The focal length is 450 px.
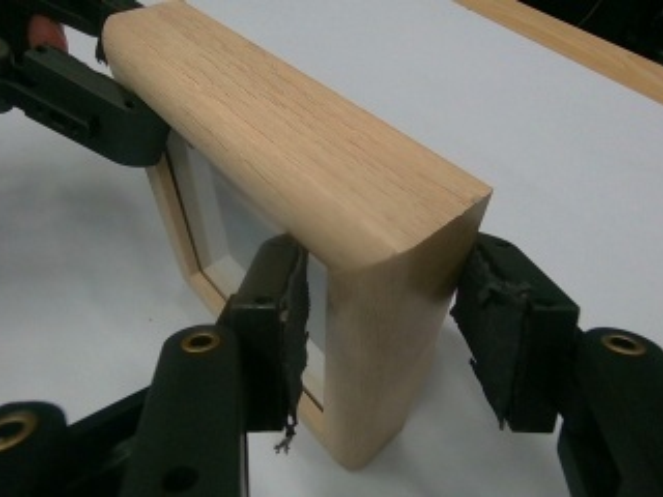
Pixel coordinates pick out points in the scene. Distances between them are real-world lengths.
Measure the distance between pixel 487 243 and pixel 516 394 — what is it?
30mm

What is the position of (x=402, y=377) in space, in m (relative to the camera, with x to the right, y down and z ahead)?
(0.018, 0.032, 0.112)

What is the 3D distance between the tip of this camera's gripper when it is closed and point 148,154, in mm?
74

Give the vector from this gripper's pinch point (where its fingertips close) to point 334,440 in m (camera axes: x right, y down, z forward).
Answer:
(-0.010, 0.050, 0.020)

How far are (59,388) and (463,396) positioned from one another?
165 millimetres

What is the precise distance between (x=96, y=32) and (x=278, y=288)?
147mm

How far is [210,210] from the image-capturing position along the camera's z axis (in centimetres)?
13.9

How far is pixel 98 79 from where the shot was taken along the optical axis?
0.401 feet

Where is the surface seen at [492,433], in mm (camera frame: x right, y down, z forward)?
(61, 71, 170)

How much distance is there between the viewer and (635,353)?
0.206 feet

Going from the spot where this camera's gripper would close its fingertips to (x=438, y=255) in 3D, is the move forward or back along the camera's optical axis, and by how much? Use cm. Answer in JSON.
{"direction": "back", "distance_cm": 3.4}

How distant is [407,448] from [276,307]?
4.98 inches

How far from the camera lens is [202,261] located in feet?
0.610

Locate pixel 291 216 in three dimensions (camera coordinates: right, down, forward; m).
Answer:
(-0.007, -0.006, 0.080)

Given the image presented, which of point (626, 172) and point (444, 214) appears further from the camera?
point (626, 172)

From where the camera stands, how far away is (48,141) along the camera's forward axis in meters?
0.292

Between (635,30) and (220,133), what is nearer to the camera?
(220,133)

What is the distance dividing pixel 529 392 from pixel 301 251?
1.77 inches

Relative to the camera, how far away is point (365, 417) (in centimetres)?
10.9

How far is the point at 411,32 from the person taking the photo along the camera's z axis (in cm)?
38.8

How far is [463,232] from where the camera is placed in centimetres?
8.1

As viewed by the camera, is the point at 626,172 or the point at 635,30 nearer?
the point at 626,172

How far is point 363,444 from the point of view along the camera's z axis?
13.0 cm

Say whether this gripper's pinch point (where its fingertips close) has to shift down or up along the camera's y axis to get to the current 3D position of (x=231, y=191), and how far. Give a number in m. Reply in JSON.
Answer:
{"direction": "up", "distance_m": 0.020}

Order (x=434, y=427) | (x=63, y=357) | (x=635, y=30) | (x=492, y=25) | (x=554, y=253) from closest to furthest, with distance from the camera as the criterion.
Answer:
(x=434, y=427)
(x=63, y=357)
(x=554, y=253)
(x=492, y=25)
(x=635, y=30)

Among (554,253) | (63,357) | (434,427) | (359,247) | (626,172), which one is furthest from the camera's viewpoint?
(626,172)

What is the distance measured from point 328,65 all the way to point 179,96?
0.280m
